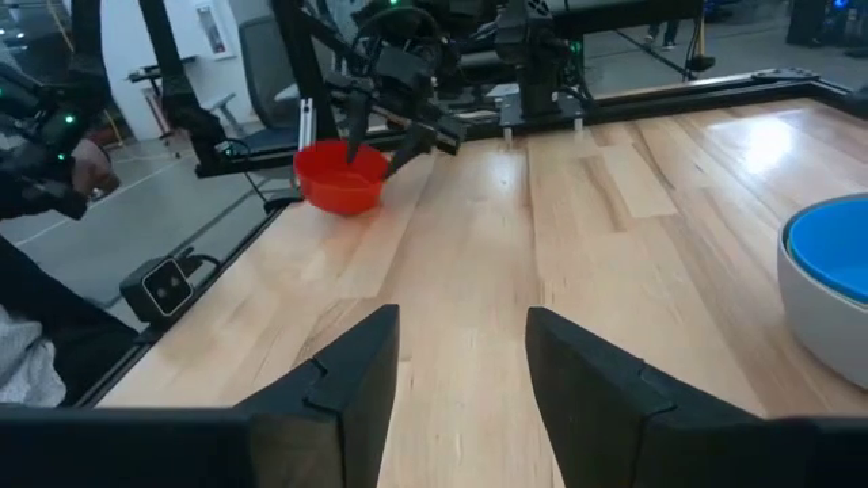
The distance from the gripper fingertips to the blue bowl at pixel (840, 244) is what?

Around 29.8 cm, I'd say.

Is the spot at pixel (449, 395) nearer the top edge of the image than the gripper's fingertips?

No.

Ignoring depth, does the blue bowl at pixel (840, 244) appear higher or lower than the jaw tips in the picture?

In the picture, the blue bowl at pixel (840, 244) appears higher than the jaw tips.

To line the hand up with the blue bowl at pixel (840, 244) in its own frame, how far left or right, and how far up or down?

It's 24.7 cm right and 3.9 cm down.

